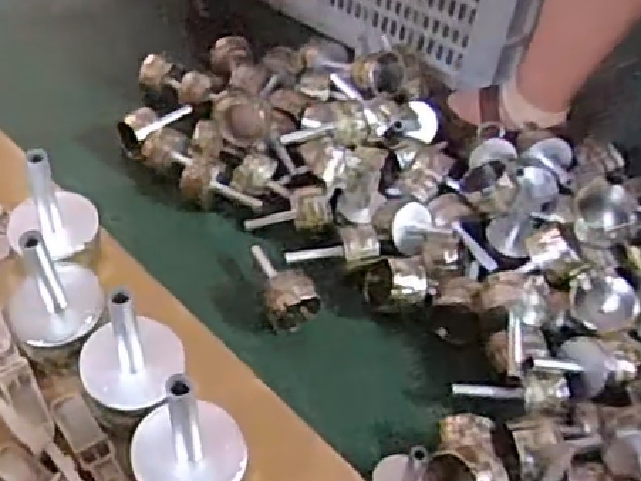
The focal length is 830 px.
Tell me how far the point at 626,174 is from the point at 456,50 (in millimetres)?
292

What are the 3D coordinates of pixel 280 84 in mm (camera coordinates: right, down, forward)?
(-65, -231, 1230)

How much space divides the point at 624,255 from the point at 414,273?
24.2cm

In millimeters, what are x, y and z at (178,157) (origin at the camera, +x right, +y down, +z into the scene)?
(-192, -111, 1082)

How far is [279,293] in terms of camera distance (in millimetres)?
943

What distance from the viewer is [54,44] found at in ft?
4.43

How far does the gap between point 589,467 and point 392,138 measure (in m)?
0.46

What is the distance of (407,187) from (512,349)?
263 millimetres

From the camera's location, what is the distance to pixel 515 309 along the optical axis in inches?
36.75

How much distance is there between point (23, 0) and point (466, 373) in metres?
0.93

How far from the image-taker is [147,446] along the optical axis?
44.2 centimetres

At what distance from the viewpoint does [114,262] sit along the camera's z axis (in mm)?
571

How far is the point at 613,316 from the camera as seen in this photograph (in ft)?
3.19

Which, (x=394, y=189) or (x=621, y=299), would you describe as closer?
(x=621, y=299)

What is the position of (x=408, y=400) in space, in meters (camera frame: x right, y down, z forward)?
(0.087, 0.172, 0.944)

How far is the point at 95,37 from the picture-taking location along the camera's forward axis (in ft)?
4.43

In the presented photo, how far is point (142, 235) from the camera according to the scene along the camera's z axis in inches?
39.24

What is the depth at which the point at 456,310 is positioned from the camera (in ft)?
3.16

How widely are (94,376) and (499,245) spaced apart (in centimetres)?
71.7
